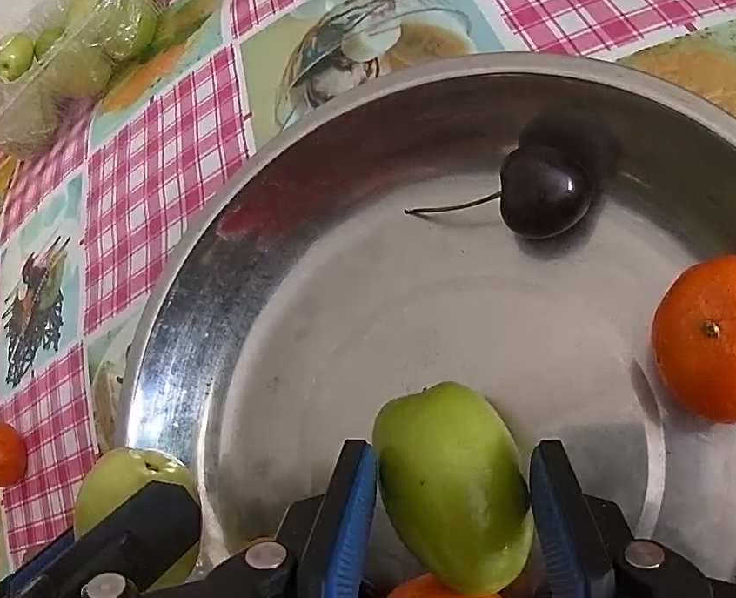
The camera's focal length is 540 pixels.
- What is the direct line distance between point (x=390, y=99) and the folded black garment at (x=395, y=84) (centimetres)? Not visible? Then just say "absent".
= absent
- At which pixel can you see the stemmed cherry, and how far away, in centimetres? Not visible? Then just say "absent".
= (x=542, y=196), 14.2 centimeters
